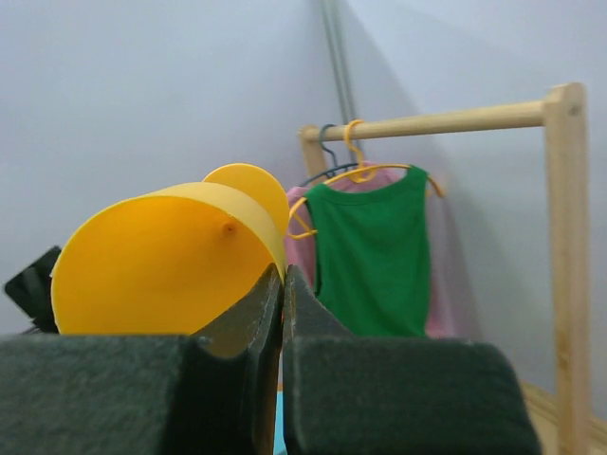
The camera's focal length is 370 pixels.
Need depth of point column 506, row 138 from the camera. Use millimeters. 619
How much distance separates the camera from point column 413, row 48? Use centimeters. 72.5
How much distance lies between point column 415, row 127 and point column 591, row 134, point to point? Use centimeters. 24.3
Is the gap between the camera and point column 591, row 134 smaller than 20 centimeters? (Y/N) N
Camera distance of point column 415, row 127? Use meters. 0.526
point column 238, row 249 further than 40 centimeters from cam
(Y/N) N
